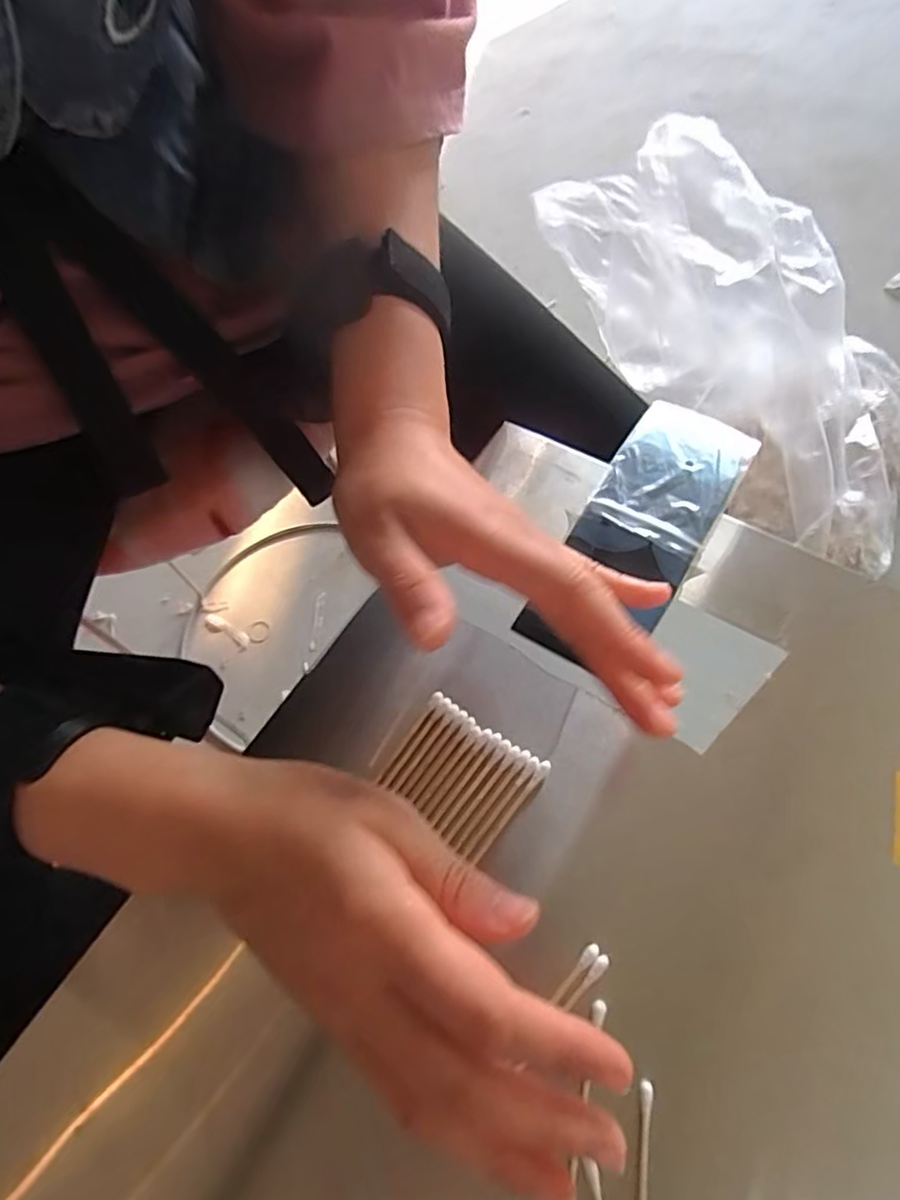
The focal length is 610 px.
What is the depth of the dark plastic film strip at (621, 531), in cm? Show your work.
Endpoints: (709, 417), (564, 658)
True span ≈ 14.9 cm
Apparent span = √((709 − 564)² + (658 − 417)²) = 281 px
Depth = focal length × true span ÷ apparent span = 610 × 14.9 ÷ 281 = 32.3 cm
